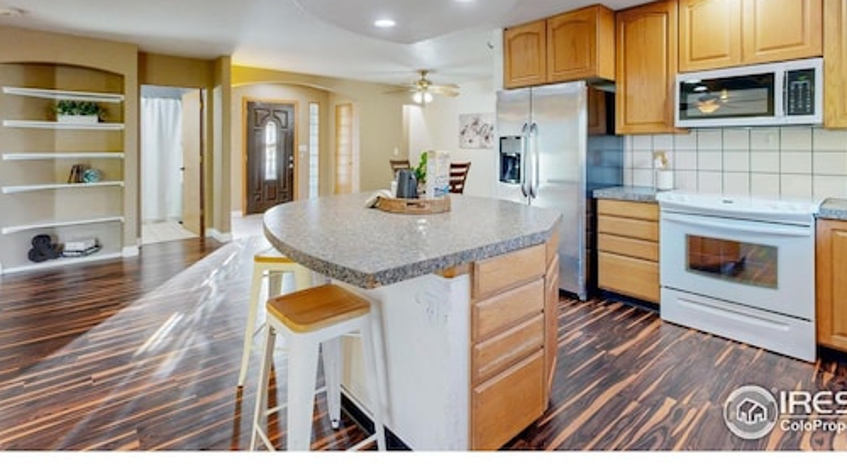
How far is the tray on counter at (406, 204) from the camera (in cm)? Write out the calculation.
Opposite edges: (372, 205), (451, 204)
Physical size ≈ 36.3 cm
Size in the image = √((451 - 372)² + (205 - 204)²) = 79 px
Focal length ≈ 430 px
Depth = focal length · physical size / size in the image = 430 · 36.3 / 79 = 197.6 cm
